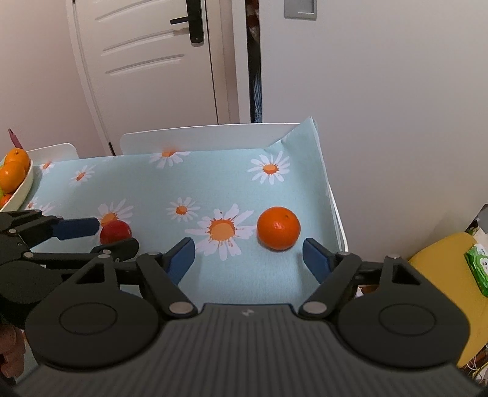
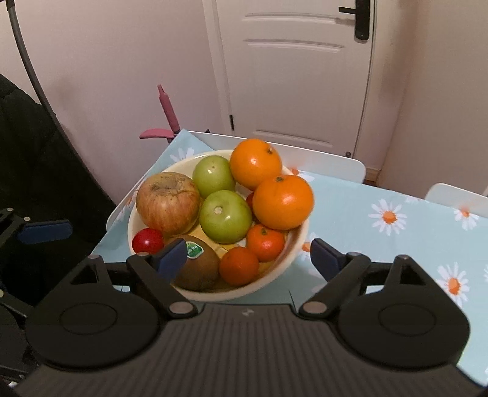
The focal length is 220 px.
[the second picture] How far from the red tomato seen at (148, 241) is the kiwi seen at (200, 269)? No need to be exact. 59 mm
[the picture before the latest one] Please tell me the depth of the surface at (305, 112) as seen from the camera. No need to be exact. 342 mm
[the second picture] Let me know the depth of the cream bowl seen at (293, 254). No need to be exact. 193 mm
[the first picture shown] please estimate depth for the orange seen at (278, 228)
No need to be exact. 176 mm
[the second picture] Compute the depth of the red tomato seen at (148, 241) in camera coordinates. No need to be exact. 199 mm
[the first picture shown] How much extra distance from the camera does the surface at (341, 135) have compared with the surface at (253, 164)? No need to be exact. 88 mm
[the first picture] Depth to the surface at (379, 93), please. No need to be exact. 306 mm
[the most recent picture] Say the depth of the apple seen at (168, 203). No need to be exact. 207 mm
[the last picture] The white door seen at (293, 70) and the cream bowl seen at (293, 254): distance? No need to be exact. 1048 mm
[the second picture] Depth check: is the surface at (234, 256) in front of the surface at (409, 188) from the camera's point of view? Yes
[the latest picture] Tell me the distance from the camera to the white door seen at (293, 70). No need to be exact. 1006 mm
